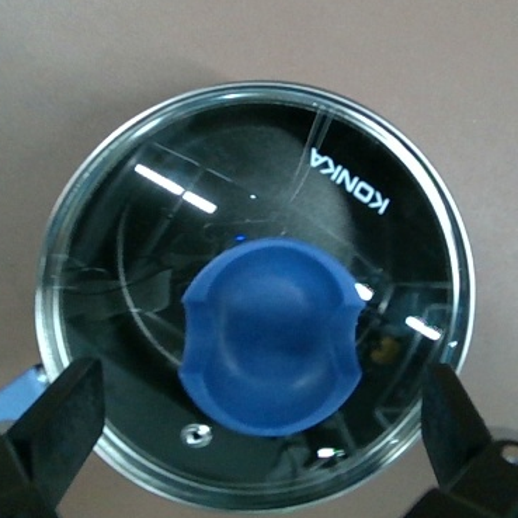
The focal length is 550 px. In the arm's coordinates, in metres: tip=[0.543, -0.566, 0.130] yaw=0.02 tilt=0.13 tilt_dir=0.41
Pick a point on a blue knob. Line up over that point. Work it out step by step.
Blue knob: pixel (266, 339)
Spot straight below the gripper: (263, 390)
Error right in the image ≈ 0.001 m
Error up in the image ≈ 0.014 m
Image right, in the arm's axes = (cos(yaw), sin(yaw)) = (cos(0.02), sin(0.02)) = (1.000, 0.020)
Image up, in the arm's axes = (-sin(yaw), cos(yaw)) = (-0.020, 1.000)
Move = error right × image right + error up × image up = 0.001 × (1.000, 0.020) + 0.014 × (-0.020, 1.000) = (0.001, 0.014) m
Goal = tip + move = (0.543, -0.566) + (0.001, 0.014) = (0.544, -0.552) m
Distance to move = √(0.001² + 0.014²) = 0.014 m
Already lined up (within 0.02 m)? 0.014 < 0.02, so yes
